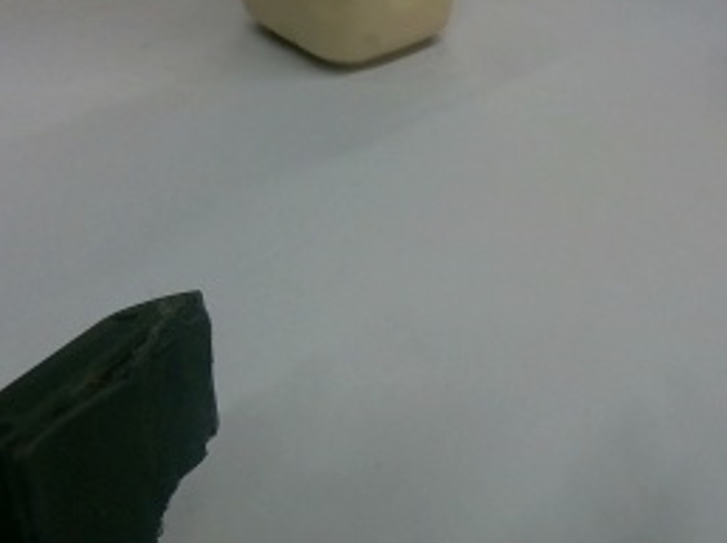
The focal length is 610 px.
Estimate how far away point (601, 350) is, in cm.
17.8
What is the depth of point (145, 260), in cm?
18.4
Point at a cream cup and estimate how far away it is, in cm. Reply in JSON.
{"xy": [345, 4], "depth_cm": 25.1}
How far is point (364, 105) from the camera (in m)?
0.259
